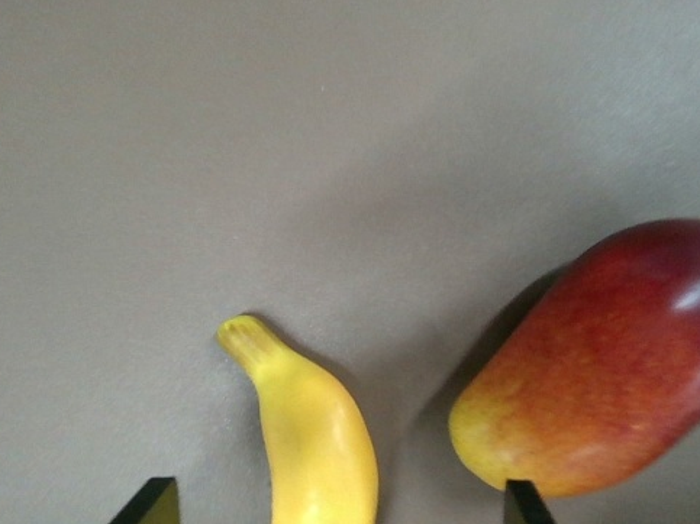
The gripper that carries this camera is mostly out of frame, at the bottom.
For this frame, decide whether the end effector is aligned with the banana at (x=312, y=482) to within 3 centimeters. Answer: Yes.
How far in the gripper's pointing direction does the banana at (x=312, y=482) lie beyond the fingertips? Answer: 0.03 meters forward.
